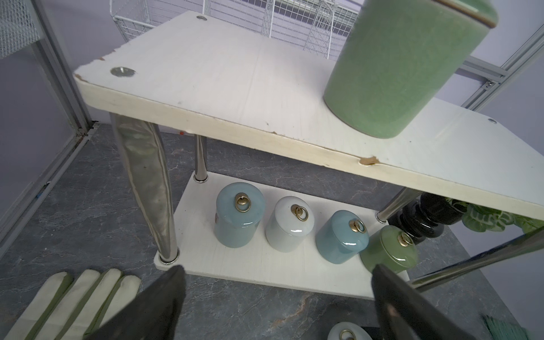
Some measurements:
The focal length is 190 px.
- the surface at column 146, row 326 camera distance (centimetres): 7
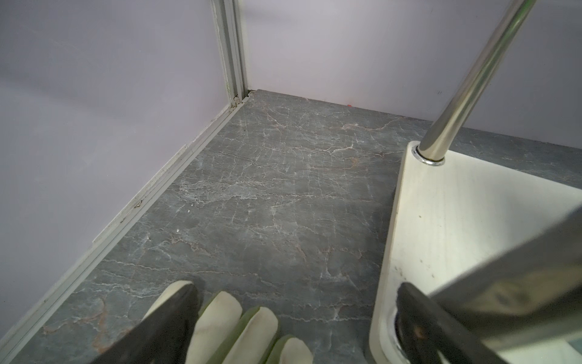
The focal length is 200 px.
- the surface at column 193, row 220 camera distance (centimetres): 22
